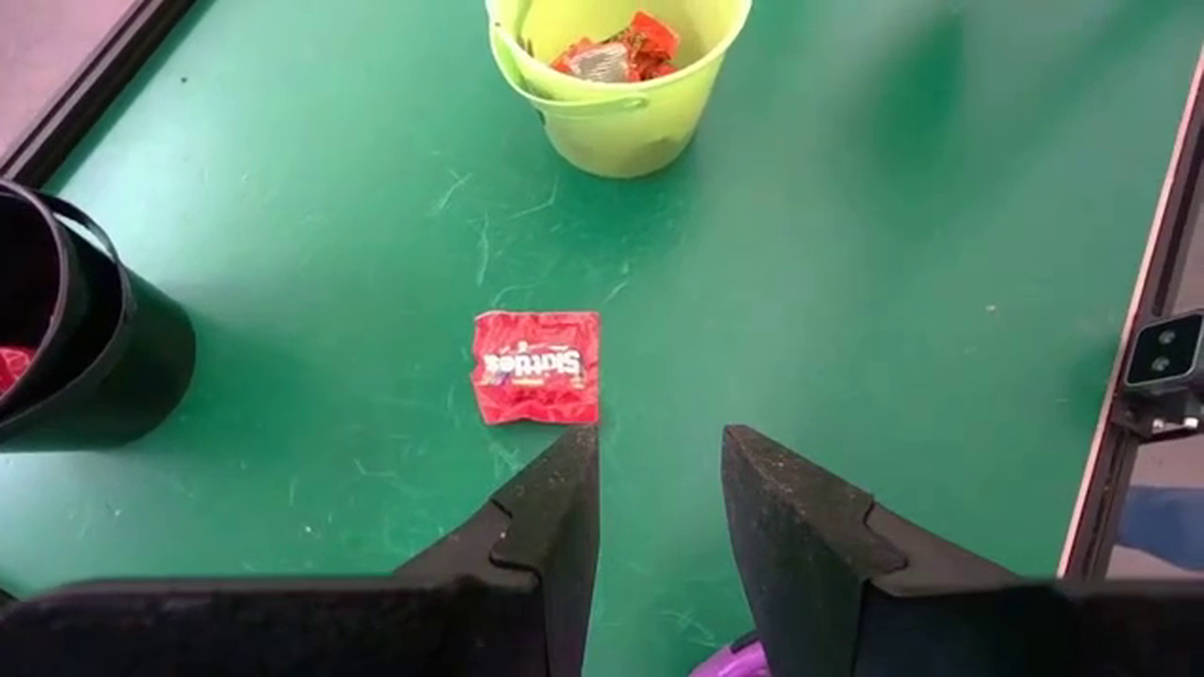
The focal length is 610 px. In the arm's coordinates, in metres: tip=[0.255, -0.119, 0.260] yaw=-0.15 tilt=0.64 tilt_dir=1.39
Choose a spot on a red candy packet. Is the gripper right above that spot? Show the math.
Red candy packet: pixel (533, 346)
Going straight down, the gripper lands at: (616, 505)
Error right in the image ~ -0.052 m
Error up in the image ~ 0.096 m
Image right, in the arm's axes = (cos(yaw), sin(yaw)) = (cos(-0.15), sin(-0.15)) = (0.989, -0.149)
Image up, in the arm's axes = (-sin(yaw), cos(yaw)) = (0.149, 0.989)
Move = error right * image right + error up * image up = -0.052 * (0.989, -0.149) + 0.096 * (0.149, 0.989) = (-0.037, 0.103) m
Goal = tip + move = (0.255, -0.119) + (-0.037, 0.103) = (0.218, -0.016) m
Length of the move = sqrt((-0.037)**2 + 0.103**2) = 0.109 m
Lined up (within 0.02 m)? 0.109 >= 0.02, so no
